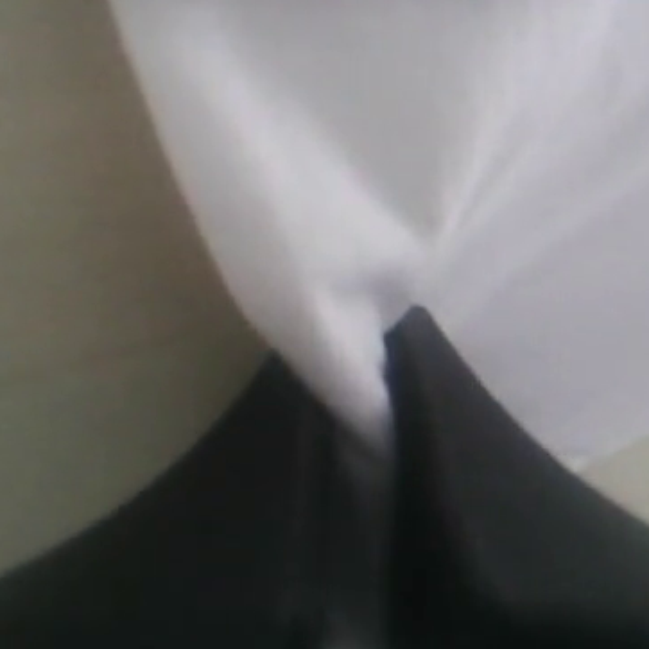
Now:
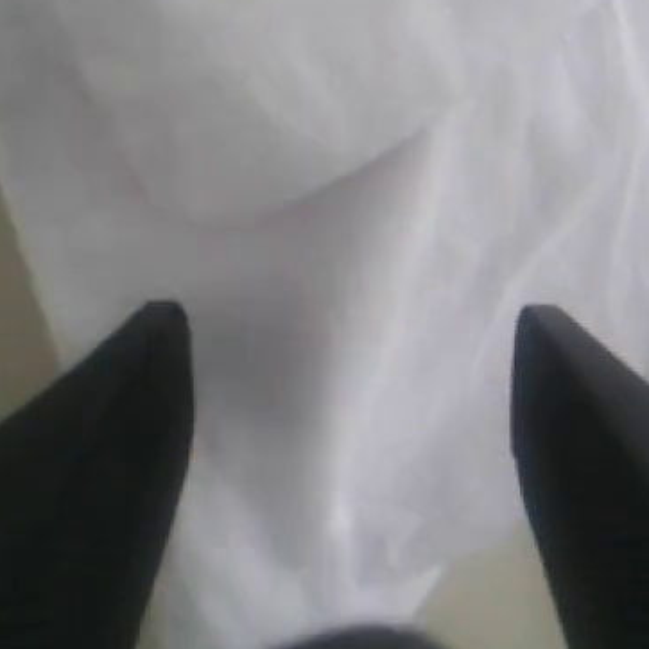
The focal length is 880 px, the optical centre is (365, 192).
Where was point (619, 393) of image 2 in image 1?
on the gripper
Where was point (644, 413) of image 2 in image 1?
on the gripper
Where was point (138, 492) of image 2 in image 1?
on the gripper
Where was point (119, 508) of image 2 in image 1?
on the gripper
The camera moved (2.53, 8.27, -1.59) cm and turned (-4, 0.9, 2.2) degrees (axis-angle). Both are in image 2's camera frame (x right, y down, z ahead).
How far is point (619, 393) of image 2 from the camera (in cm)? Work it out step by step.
Match in image 1: it moves with the camera, so can't triangulate
Estimated depth ≈ 9.2 cm
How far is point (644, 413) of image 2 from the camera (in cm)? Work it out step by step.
Match in image 1: it moves with the camera, so can't triangulate
Estimated depth ≈ 8.8 cm
